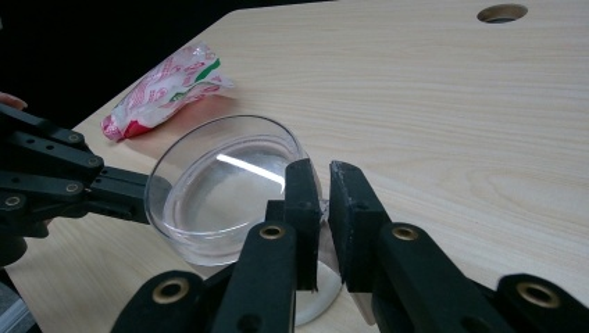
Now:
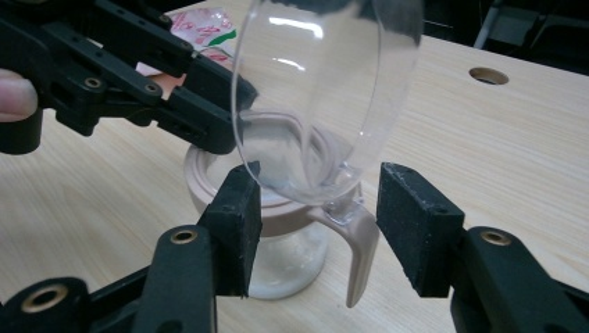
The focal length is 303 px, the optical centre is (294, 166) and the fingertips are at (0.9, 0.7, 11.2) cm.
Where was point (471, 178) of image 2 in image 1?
[498, 139]
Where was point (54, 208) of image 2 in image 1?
[97, 274]
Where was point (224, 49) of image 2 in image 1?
[210, 81]
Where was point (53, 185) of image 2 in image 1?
[94, 252]
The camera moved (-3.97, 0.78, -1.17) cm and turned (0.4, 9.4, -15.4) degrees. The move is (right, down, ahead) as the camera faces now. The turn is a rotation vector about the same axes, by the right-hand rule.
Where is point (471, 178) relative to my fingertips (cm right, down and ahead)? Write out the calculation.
Same point in image 1: (498, 139)
Lens distortion: small
Corrected for the turn = (498, 139) rotated by (-0.4, -9.4, 15.4) degrees = (432, 187)
Parallax in x = 432 - 471 = -39 px
Pixels from centre = 432 - 294 = 138 px
Depth = (focal length * move right - pixels from centre * move ahead) / parallax = (303 * (-3.97) - 138 * (-1.17)) / (-39) = (-1202.91 - (-161.46)) / (-39) = -1041.45 / (-39) = 26.7 cm
Right of the camera ≈ 15.8 cm
Down from the camera ≈ 1.1 cm
Offset = (right, down, depth) - fingertips = (15.8, 1.1, 26.7) - (0.9, 0.7, 11.2) = (14.9, 0.4, 15.5) cm
Would closing now pinch that exact spot? no
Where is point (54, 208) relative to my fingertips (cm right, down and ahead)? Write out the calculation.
Same point in image 1: (97, 274)
Lens distortion: small
Corrected for the turn = (97, 274) rotated by (-0.4, -9.4, 15.4) degrees = (-10, 220)
Parallax in x = -10 - 54 = -64 px
Pixels from centre = -10 - 294 = -304 px
Depth = (focal length * move right - pixels from centre * move ahead) / parallax = (303 * (-3.97) - (-304) * (-1.17)) / (-64) = (-1202.91 - 355.68) / (-64) = -1558.59 / (-64) = 24.4 cm
Right of the camera ≈ -19.5 cm
Down from the camera ≈ 3.5 cm
Offset = (right, down, depth) - fingertips = (-19.5, 3.5, 24.4) - (0.9, 0.7, 11.2) = (-20.4, 2.8, 13.2) cm
Would closing now pinch that exact spot? no
